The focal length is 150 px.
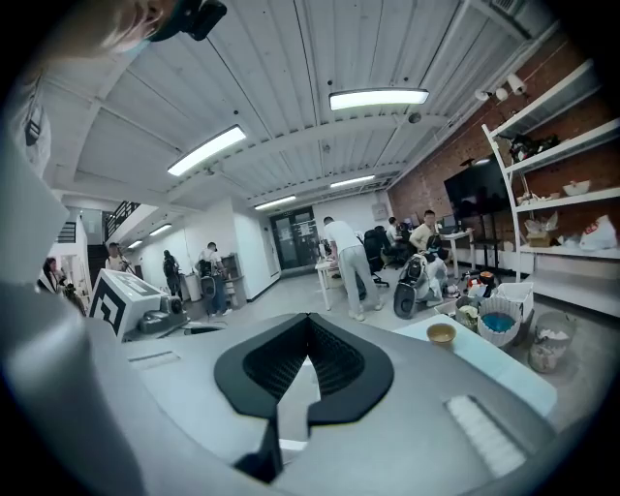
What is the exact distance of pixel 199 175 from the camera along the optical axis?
2220 millimetres

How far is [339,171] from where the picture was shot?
3.74 m

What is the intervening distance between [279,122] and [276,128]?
118 millimetres

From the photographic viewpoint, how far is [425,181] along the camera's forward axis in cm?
289.5

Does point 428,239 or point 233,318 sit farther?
point 233,318

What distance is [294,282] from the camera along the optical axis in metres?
4.57

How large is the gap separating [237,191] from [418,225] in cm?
472.1

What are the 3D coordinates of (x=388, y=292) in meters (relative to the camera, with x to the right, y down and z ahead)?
(1.359, 0.829, 2.322)

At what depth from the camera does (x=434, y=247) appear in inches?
59.70

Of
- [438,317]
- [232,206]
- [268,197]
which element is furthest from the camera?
[268,197]

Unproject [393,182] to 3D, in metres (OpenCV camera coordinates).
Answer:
(2.729, -2.050, 4.262)

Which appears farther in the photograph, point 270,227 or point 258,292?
point 270,227

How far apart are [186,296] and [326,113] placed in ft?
18.14

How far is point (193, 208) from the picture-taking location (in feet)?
10.54

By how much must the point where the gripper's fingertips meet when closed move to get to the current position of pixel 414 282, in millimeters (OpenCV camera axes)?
(1285, 416, 1468)

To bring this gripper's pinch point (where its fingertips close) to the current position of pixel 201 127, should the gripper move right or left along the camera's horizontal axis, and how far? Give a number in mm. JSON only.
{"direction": "left", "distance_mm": 1401}

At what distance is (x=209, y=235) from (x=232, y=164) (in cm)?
243.0

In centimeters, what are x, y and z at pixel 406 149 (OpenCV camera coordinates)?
(232.5, -232.1, 283.9)

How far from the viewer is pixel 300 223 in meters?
4.73

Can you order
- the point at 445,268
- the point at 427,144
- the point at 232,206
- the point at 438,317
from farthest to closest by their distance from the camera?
1. the point at 232,206
2. the point at 427,144
3. the point at 445,268
4. the point at 438,317

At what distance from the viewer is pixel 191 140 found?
1456mm

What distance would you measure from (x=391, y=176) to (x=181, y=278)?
7253 mm

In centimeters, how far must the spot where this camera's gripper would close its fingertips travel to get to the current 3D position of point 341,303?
254.3

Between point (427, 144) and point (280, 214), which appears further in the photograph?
point (280, 214)

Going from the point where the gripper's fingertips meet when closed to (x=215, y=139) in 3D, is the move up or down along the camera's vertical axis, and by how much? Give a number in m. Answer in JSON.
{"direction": "up", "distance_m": 1.205}

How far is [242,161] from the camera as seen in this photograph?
6.876ft

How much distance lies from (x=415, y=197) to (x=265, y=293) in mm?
5088
